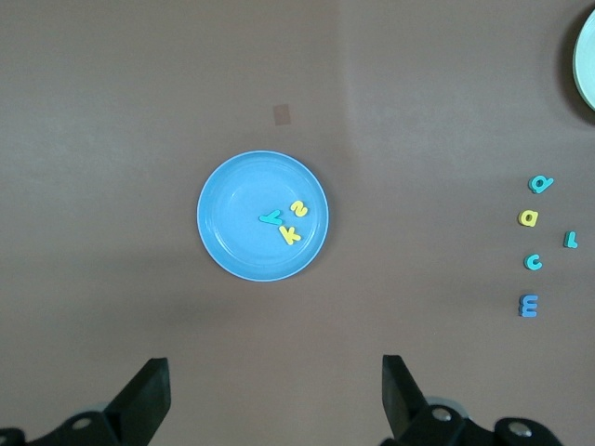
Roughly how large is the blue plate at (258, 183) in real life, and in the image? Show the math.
Actual size ≈ 19.8 cm
Edge pixels: (263, 150), (263, 281)
Size in pixels = 281 - 150 = 131 px
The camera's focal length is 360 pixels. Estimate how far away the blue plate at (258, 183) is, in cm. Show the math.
Depth = focal length · actual size / size in pixels = 360 · 19.8 / 131 = 54.4 cm
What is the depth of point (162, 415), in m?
0.140
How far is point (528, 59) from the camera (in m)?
0.540
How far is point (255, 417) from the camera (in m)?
0.607
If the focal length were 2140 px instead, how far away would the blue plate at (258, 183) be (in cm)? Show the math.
Depth = focal length · actual size / size in pixels = 2140 · 19.8 / 131 = 323.5 cm
